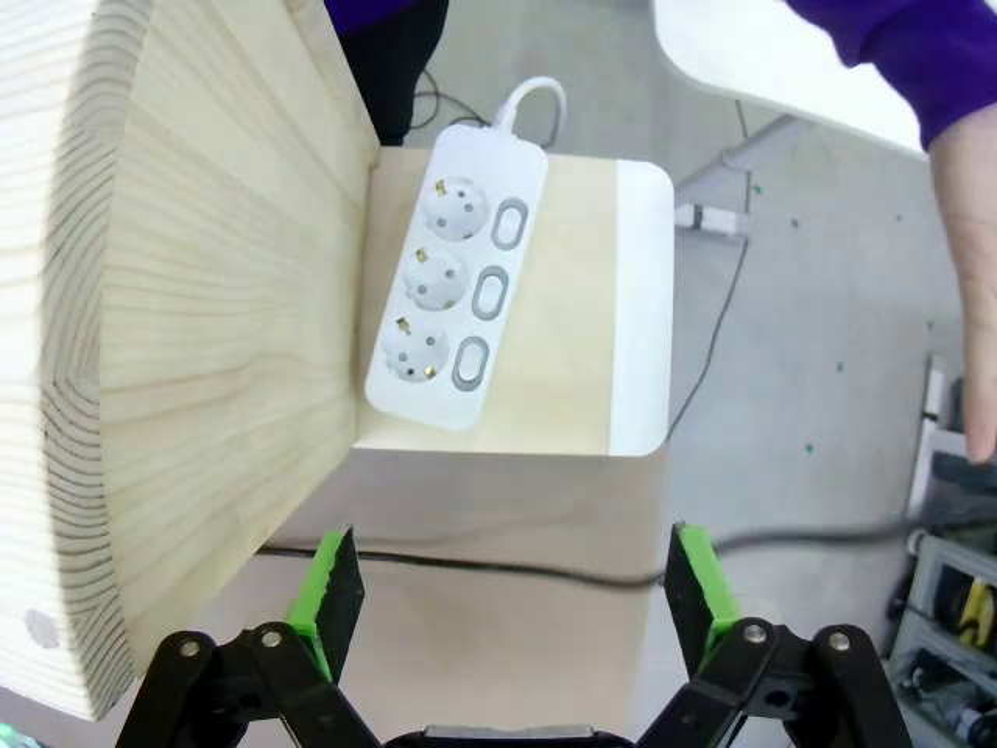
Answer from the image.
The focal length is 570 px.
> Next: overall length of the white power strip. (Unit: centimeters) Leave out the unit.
17.8
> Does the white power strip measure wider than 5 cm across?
Yes
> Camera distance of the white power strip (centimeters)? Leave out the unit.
31.6
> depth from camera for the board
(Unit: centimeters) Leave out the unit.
36.1
